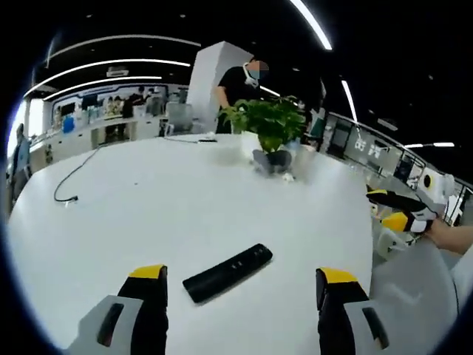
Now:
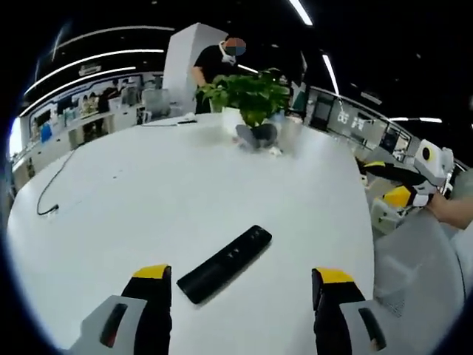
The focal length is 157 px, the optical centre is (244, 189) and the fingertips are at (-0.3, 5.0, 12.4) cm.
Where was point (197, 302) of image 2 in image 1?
[198, 301]
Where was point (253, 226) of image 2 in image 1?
[257, 244]
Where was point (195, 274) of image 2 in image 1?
[201, 277]
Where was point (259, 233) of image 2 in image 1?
[262, 250]
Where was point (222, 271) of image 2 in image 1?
[224, 278]
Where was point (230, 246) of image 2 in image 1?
[234, 259]
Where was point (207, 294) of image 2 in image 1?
[208, 296]
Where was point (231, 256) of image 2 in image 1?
[235, 267]
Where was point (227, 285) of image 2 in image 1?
[228, 290]
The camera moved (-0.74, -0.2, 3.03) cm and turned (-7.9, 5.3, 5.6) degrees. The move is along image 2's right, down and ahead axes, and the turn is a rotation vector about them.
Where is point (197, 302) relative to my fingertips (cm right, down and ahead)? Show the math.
Match in image 1: (198, 301)
Lens distortion: too large to triangulate
Depth by eye ≈ 13.7 cm
Right of the camera ≈ -5.3 cm
Down from the camera ≈ 12.6 cm
From the fingertips = (right, down, depth) − fingertips = (-5.3, 12.6, 13.7) − (-0.3, 5.0, 12.4) = (-5.0, 7.6, 1.3) cm
Would closing now pinch that exact spot? no
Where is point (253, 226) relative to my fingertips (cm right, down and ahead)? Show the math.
Match in image 1: (257, 244)
Lens distortion: small
Corrected for the turn = (257, 244) rotated by (7.9, -5.3, -5.6) degrees = (246, 220)
Shift in x = 246 − 253 = -7 px, too small to triangulate
Depth by eye ≈ 24.5 cm
Right of the camera = (x − centre x) × depth / focal length = (253 − 244) × 24.5 / 157 = 1.4 cm
Down from the camera = (y − centre y) × depth / focal length = (226 − 189) × 24.5 / 157 = 5.8 cm
From the fingertips = (right, down, depth) − fingertips = (1.4, 5.8, 24.5) − (-0.3, 5.0, 12.4) = (1.7, 0.8, 12.1) cm
Would closing now pinch that exact spot? no
